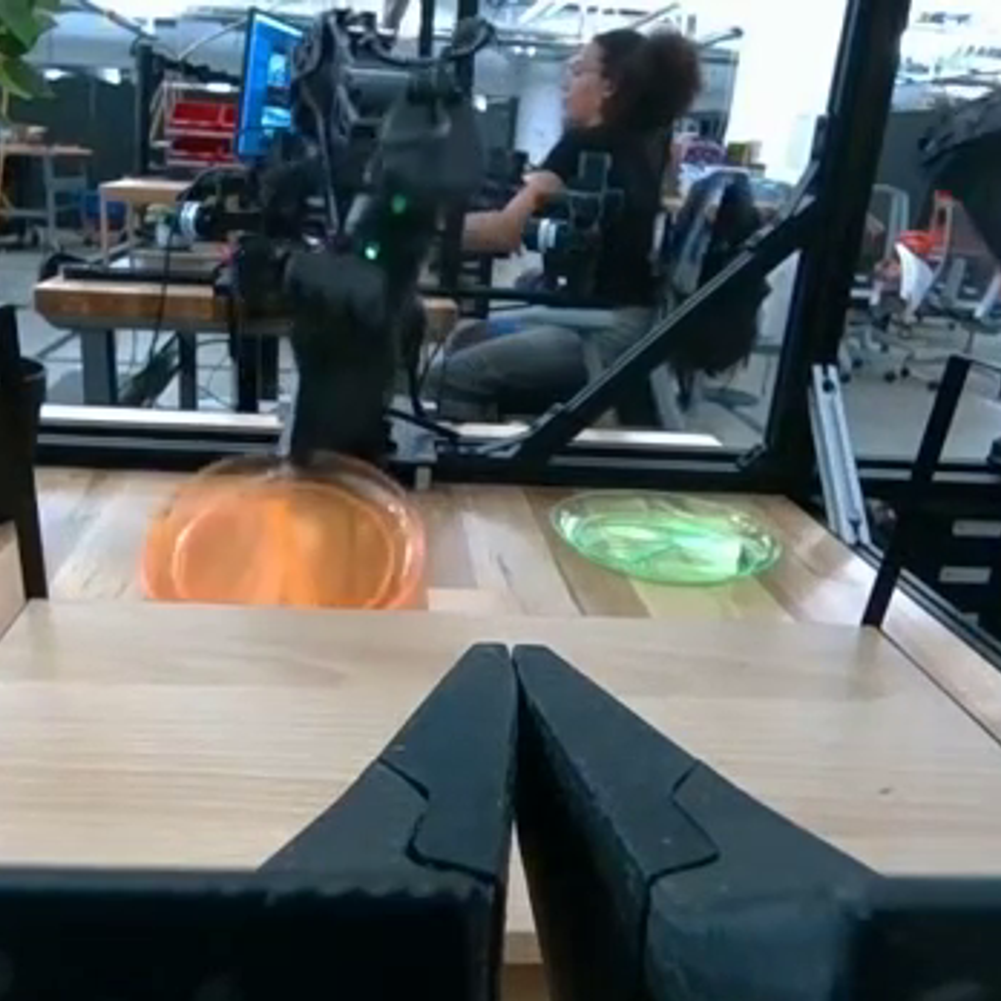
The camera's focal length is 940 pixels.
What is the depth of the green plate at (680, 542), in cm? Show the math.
Real size ≈ 15.9 cm
Edges: (560, 530), (778, 547)
Apparent size = sqrt((778 - 560)^2 + (547 - 530)^2) = 219 px
Distance = focal length * real size / apparent size = 940 * 15.9 / 219 = 68.2 cm
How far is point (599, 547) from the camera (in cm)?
65.9
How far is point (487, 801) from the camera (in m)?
0.07
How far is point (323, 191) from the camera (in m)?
0.58
